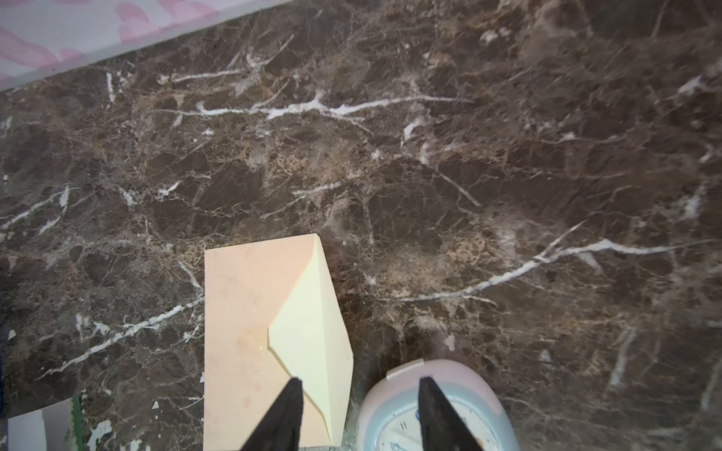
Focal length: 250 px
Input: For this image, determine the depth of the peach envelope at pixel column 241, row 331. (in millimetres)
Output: 226 millimetres, roughly.
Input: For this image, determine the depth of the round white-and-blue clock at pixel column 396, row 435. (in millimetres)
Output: 164 millimetres, roughly.
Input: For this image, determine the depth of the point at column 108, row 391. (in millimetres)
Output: 239 millimetres, roughly.
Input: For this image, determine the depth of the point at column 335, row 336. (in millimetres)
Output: 213 millimetres, roughly.
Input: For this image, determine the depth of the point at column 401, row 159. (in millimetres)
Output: 228 millimetres, roughly.
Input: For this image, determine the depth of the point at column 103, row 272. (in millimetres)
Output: 259 millimetres, roughly.
